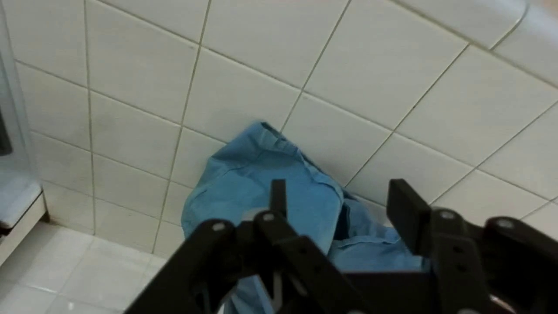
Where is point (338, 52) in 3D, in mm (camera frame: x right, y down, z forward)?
(54, -100, 300)

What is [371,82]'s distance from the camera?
0.315 metres

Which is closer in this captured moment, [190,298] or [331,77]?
[190,298]

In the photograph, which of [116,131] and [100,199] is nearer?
[116,131]

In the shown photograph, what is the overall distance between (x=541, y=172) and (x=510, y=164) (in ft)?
0.123

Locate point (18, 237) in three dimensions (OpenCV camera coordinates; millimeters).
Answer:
(-428, 128, 523)

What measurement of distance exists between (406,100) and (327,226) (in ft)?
0.498

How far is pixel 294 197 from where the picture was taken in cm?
36.0

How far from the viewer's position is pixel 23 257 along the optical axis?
55.3cm

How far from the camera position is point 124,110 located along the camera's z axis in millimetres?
390

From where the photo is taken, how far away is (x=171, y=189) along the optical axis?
48.3 cm

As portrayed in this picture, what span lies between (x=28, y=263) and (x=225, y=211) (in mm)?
440

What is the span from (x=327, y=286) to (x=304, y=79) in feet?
0.884

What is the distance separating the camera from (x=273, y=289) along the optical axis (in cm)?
10.7

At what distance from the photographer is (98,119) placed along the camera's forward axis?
406 mm

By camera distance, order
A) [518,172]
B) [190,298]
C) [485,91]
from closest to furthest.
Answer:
[190,298]
[485,91]
[518,172]

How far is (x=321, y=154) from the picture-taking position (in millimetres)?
388
